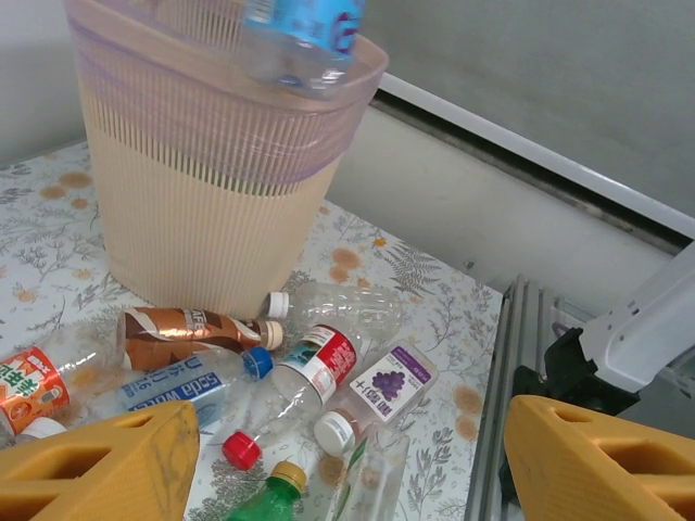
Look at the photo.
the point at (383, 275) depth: 26 inches.
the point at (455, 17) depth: 25 inches.
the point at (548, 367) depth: 18 inches.
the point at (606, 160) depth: 26 inches.
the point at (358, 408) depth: 17 inches.
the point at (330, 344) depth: 17 inches.
